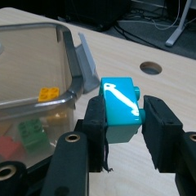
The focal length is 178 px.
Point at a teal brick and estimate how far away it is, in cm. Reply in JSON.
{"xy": [121, 102], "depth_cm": 9.7}
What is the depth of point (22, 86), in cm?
30.0
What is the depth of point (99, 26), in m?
1.821
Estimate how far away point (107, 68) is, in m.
0.393
